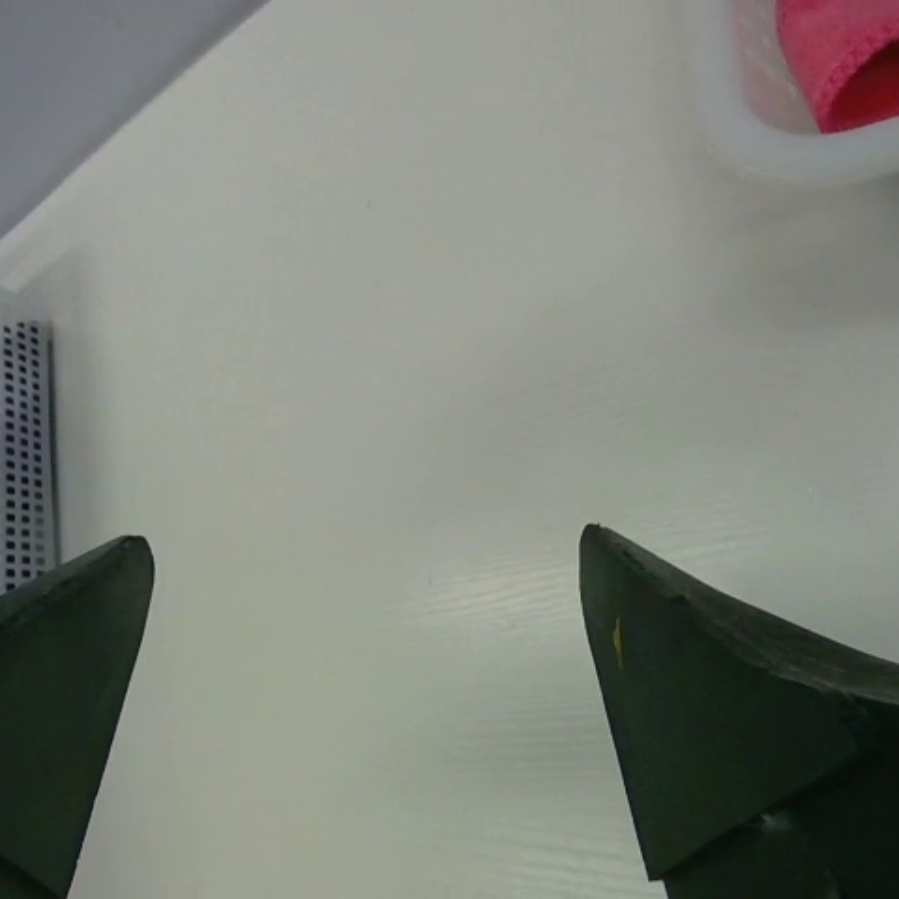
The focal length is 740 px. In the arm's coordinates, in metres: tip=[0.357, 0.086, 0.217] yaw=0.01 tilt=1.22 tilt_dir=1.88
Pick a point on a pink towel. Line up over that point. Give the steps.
Pink towel: at (869, 60)
Going straight down, the gripper lands at: (686, 589)
Error right in the image ~ 0.093 m
Error up in the image ~ 0.138 m
Image right, in the arm's axes = (cos(yaw), sin(yaw)) = (cos(0.01), sin(0.01)) = (1.000, 0.010)
Image up, in the arm's axes = (-sin(yaw), cos(yaw)) = (-0.010, 1.000)
Move = error right * image right + error up * image up = 0.093 * (1.000, 0.010) + 0.138 * (-0.010, 1.000) = (0.092, 0.139) m
Goal = tip + move = (0.357, 0.086) + (0.092, 0.139) = (0.449, 0.225) m
Length of the move = sqrt(0.092**2 + 0.139**2) = 0.167 m
Lined up already (within 0.02 m)? 0.167 >= 0.02, so no
